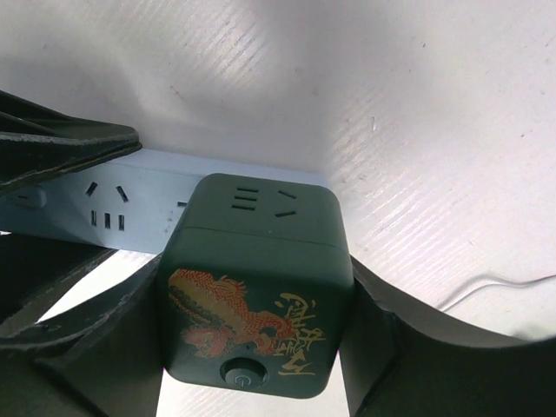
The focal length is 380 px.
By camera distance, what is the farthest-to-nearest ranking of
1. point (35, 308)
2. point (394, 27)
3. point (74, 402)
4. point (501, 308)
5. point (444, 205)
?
point (501, 308) > point (444, 205) > point (394, 27) > point (35, 308) > point (74, 402)

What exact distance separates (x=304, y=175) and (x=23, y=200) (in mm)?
127

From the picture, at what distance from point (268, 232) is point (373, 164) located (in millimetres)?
91

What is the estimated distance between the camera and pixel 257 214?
121mm

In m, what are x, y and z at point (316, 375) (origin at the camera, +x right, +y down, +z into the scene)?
(0.012, 0.053, 0.116)

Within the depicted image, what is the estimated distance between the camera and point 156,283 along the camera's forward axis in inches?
4.18

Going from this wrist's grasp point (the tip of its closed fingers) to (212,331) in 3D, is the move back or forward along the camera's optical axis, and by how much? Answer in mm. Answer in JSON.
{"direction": "back", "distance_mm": 41}

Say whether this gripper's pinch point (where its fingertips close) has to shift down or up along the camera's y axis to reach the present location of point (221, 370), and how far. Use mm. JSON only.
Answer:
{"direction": "down", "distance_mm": 33}

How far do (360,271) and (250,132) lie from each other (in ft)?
0.296

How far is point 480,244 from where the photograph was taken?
0.206 m

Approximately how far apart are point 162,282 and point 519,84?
173 mm

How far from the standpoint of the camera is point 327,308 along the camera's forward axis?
10.4cm

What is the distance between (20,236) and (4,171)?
6.7 cm

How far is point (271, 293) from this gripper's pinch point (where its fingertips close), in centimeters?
4.8

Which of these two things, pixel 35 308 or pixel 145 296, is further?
pixel 35 308

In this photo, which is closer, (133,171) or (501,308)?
(133,171)

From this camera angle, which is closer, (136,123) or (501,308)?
(136,123)

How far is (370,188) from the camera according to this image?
0.621ft

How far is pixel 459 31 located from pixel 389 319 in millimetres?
137

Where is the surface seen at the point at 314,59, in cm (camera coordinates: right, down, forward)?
(1.5, -6.5, 16.2)

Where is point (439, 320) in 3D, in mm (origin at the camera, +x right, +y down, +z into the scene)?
(34, 24, 80)

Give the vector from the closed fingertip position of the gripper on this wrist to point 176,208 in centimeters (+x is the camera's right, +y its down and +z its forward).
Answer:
(-3.3, -1.8, 0.8)

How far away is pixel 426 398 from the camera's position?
6.4 cm

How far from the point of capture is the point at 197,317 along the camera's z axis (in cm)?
10.5

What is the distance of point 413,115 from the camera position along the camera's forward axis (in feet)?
0.572

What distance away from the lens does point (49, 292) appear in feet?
0.454

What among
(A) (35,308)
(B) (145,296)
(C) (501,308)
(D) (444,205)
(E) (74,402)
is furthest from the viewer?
(C) (501,308)
